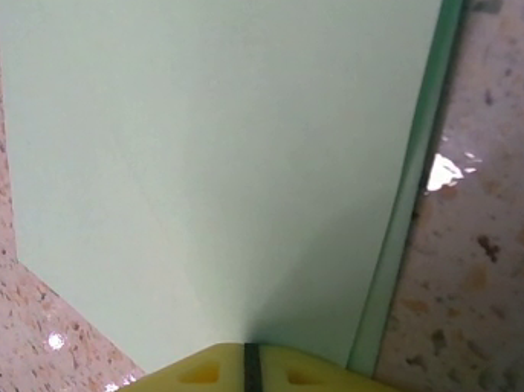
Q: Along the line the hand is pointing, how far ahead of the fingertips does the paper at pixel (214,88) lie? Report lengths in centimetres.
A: ~1.2cm
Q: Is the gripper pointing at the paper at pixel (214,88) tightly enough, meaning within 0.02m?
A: no
